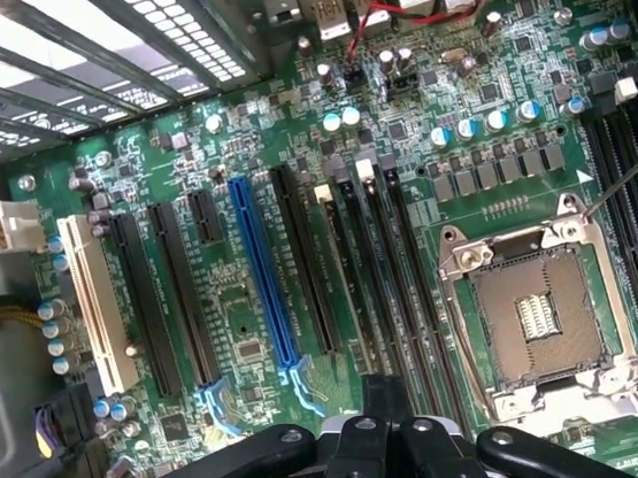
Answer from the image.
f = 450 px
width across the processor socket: 7.8 centimeters
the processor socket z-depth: 21.0 centimeters
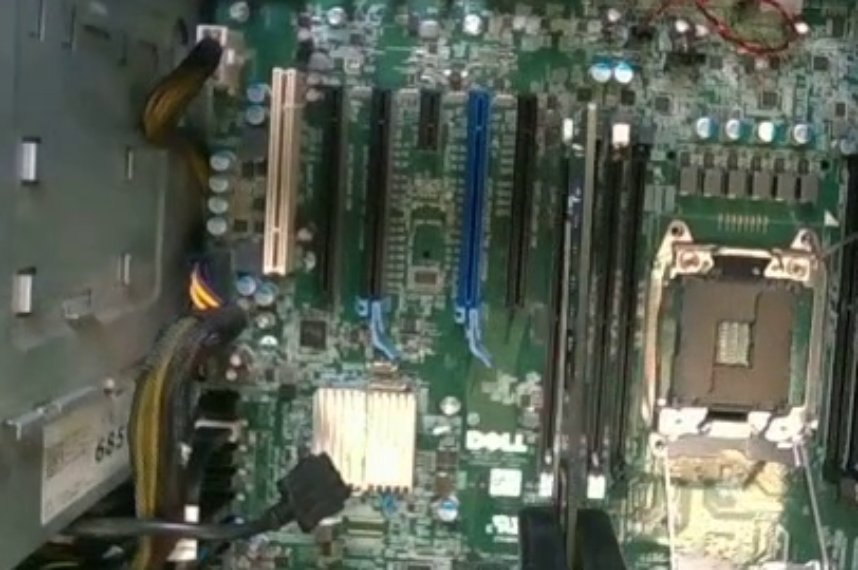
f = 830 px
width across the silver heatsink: 4.3 centimeters
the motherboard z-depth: 36.8 centimeters
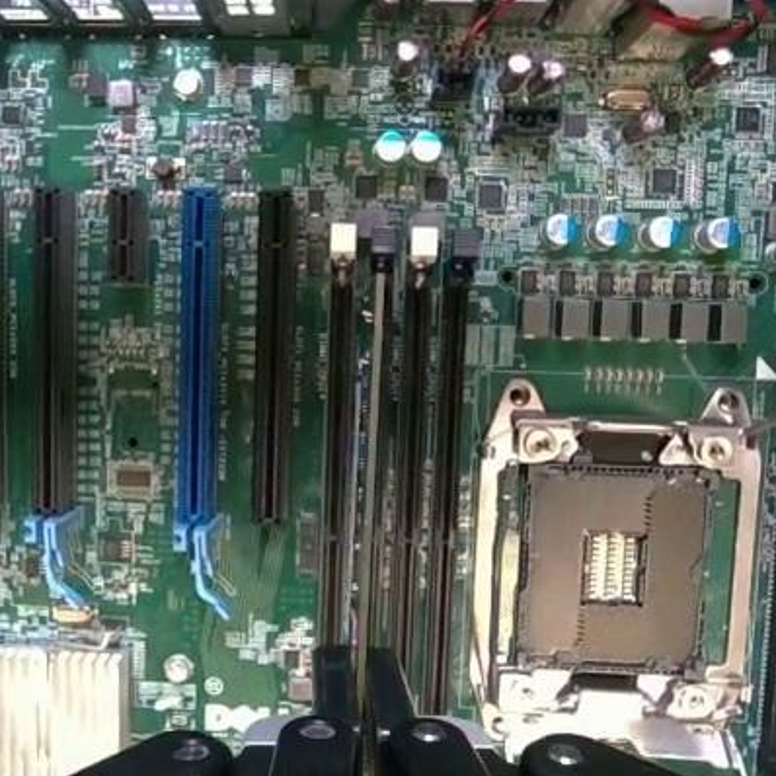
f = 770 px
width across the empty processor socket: 4.8 centimeters
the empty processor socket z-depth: 21.4 centimeters
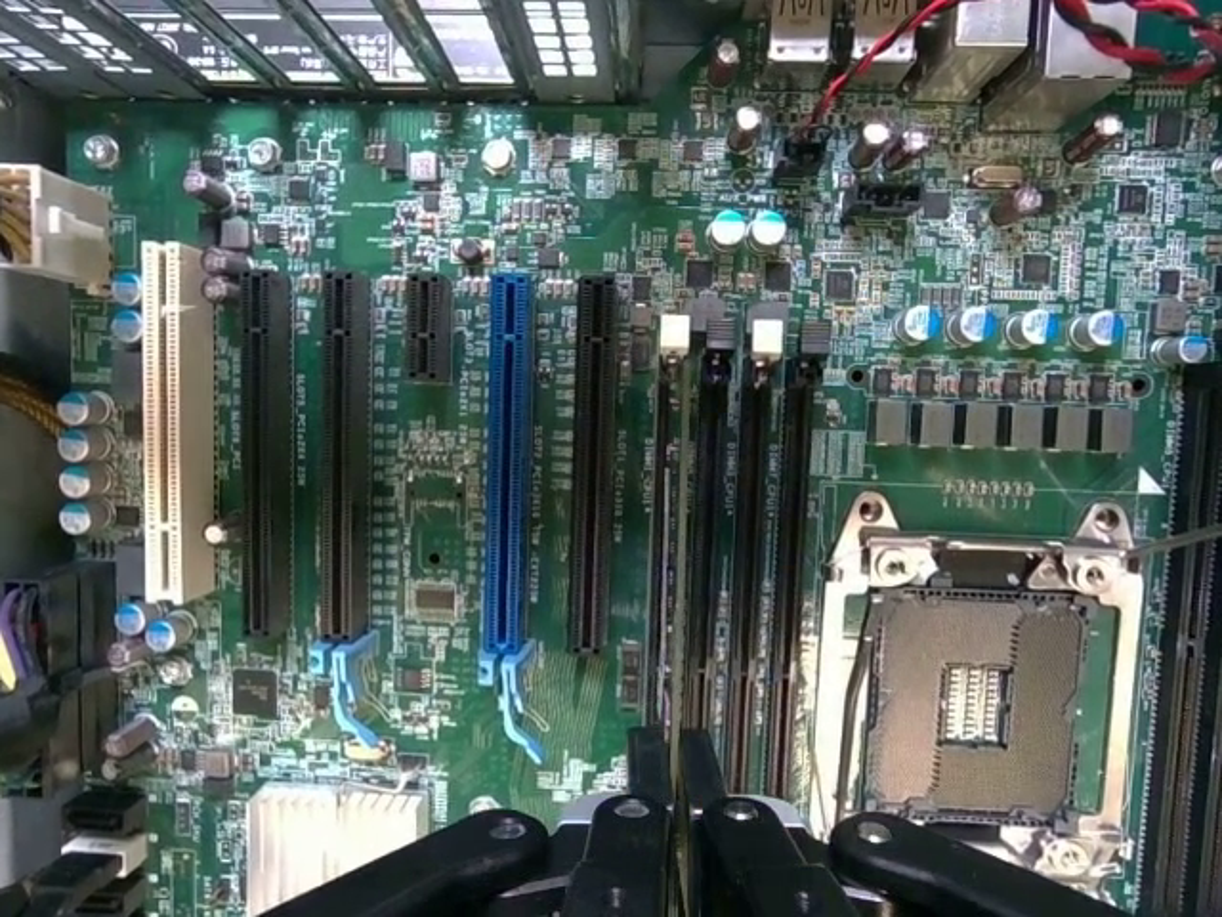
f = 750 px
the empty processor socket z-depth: 18.5 centimeters
